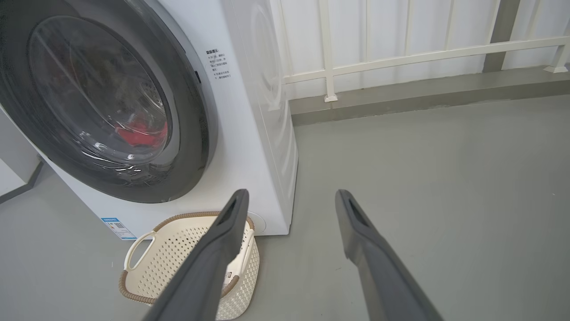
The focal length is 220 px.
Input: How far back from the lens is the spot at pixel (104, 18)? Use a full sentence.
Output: Looking through the camera, the spot at pixel (104, 18) is about 29.9 cm away.
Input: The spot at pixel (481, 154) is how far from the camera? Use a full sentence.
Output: Looking through the camera, the spot at pixel (481, 154) is about 71.3 cm away.
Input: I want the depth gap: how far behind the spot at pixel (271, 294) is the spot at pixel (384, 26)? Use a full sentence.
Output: Subtracting the depth of the spot at pixel (271, 294) from that of the spot at pixel (384, 26) gives 56.1 cm.
